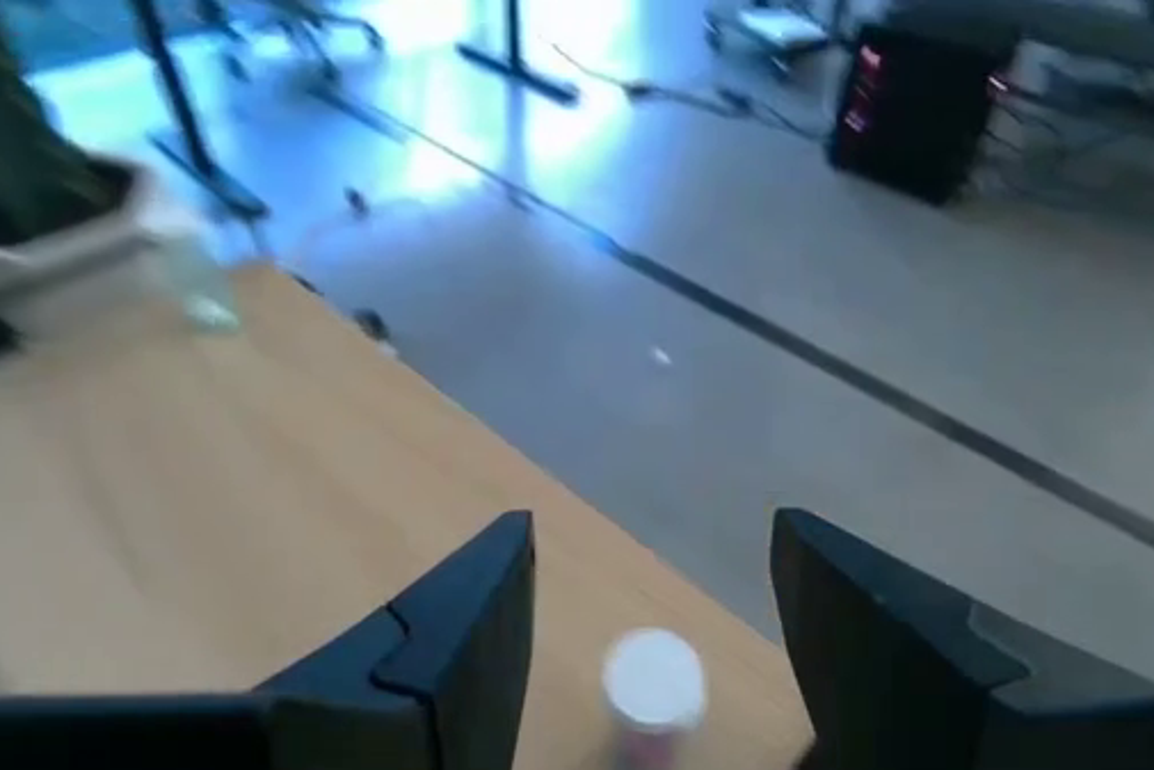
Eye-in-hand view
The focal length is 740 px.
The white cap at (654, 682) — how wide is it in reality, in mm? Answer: 26 mm
